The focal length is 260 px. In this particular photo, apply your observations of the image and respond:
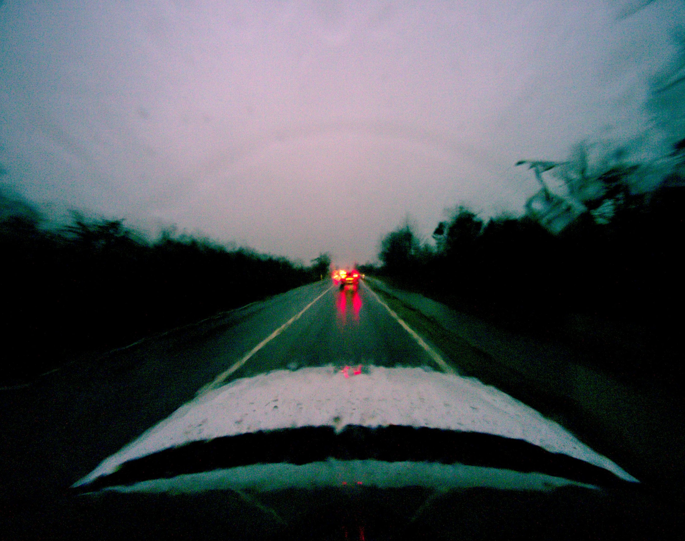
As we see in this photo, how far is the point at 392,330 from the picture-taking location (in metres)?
6.44

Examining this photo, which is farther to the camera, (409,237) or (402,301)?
(409,237)

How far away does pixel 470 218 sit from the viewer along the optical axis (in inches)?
1091

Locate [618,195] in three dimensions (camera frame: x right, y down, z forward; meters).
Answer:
(32.15, -8.64, 30.42)

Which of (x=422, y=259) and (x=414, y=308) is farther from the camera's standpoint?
(x=422, y=259)

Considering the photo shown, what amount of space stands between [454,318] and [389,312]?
7.43 ft

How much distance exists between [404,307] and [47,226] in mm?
21969

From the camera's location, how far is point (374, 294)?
53.3 ft

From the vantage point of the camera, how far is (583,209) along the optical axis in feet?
107

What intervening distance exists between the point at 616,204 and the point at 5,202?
199ft

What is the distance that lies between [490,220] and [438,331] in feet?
55.8

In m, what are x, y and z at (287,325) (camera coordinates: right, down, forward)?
(-1.73, 1.59, 7.35)

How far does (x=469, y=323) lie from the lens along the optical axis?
26.3ft

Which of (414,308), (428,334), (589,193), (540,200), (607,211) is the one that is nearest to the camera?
(428,334)

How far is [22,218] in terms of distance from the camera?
15.7 meters

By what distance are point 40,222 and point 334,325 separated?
2067cm

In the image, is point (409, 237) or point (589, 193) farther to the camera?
point (409, 237)

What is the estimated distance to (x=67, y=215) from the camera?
1827 centimetres

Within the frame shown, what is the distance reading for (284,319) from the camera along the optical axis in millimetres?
7786

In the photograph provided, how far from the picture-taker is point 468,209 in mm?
26622

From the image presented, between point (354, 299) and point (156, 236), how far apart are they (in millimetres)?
21461

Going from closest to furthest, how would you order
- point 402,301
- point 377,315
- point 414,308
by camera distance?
point 377,315 < point 414,308 < point 402,301

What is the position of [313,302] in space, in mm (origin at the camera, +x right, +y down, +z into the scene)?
(-1651, 1605, 12597)
